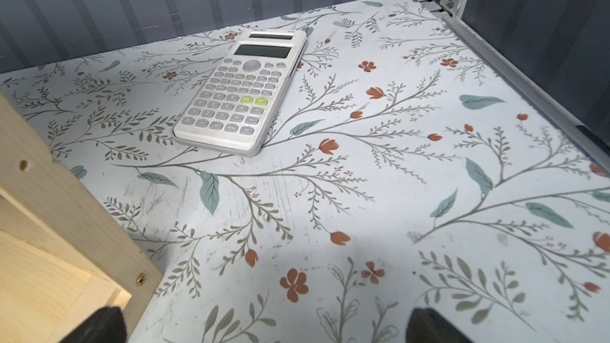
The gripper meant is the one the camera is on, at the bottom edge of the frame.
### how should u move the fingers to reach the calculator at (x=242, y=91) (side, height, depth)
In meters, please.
I'd say 0.027 m to the left, 0.006 m up and 0.217 m forward.

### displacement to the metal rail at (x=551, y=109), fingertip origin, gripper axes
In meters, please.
The fingertips need to go 0.230 m to the right, 0.005 m up and 0.174 m forward.

